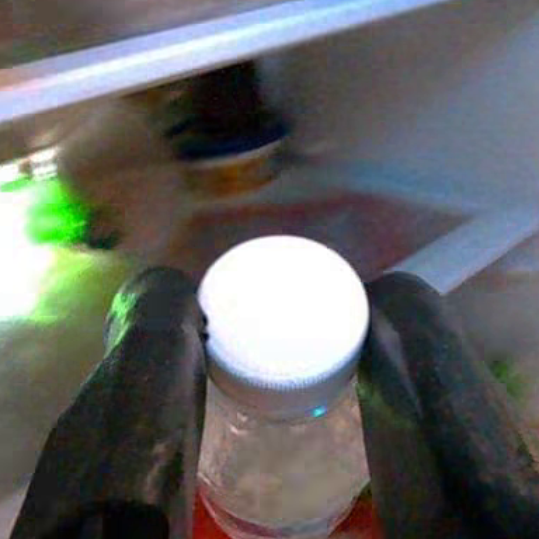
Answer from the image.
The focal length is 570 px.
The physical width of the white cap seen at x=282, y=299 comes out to 2.5 cm.
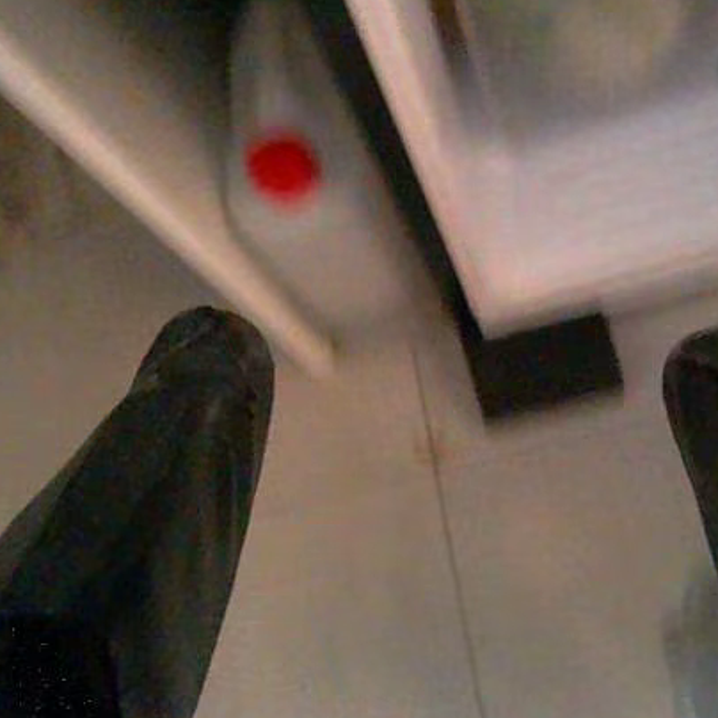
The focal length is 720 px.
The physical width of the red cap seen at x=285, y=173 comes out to 3.9 cm.
